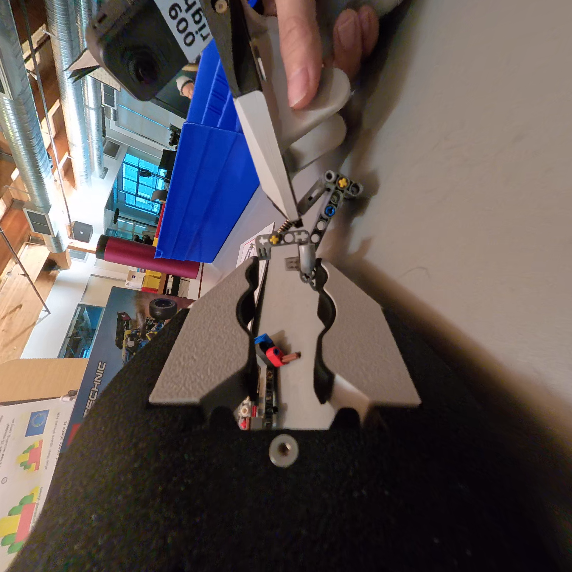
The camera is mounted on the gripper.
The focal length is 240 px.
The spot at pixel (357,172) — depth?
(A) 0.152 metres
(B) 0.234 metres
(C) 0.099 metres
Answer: A
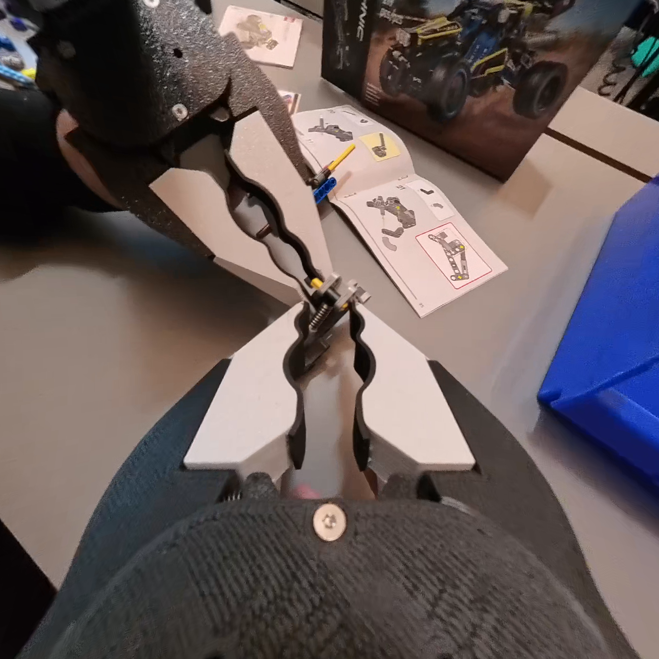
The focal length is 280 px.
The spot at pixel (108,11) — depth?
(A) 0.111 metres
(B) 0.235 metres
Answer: A
